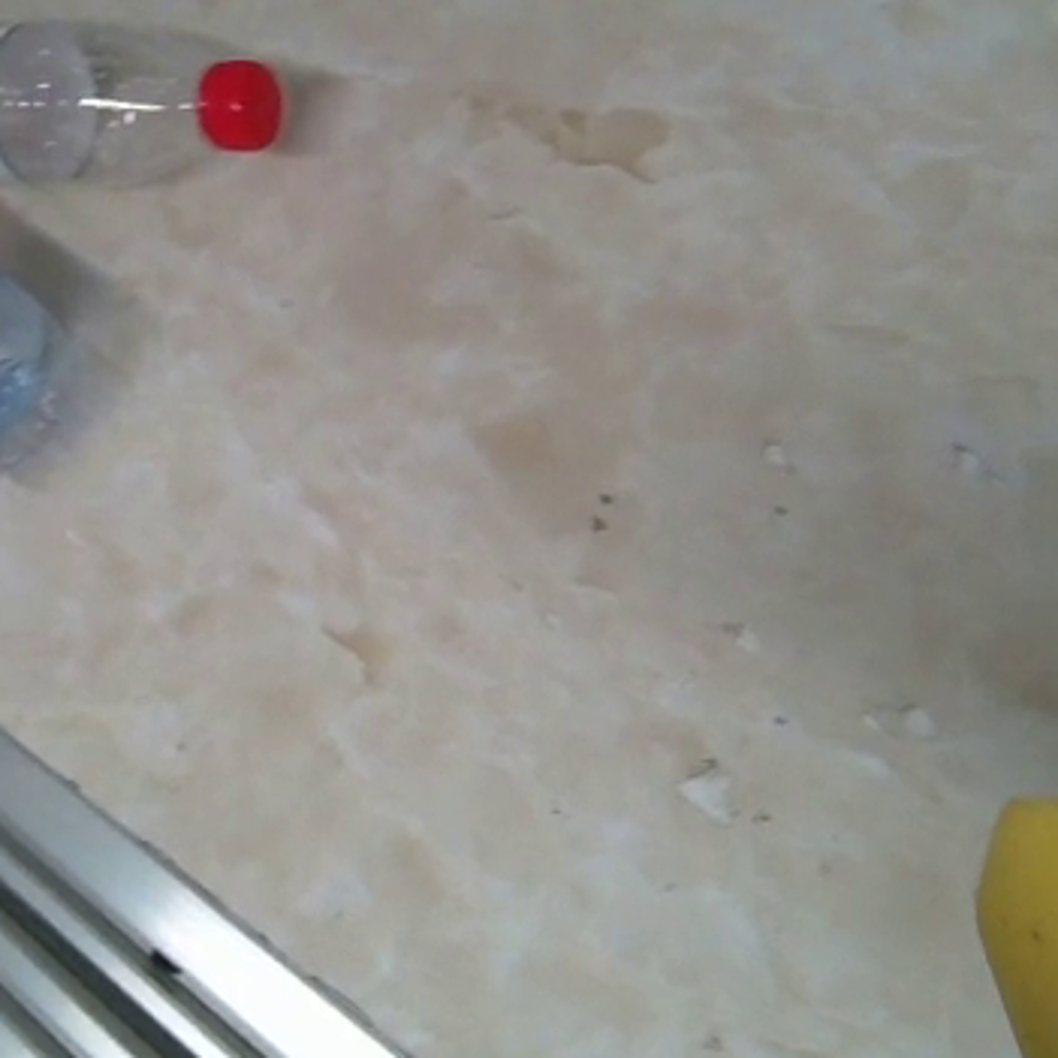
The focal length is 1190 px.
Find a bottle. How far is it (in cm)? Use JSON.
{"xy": [28, 97], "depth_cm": 43.9}
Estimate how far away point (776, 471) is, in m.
0.344
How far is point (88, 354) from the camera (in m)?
0.449
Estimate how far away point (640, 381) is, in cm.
36.9
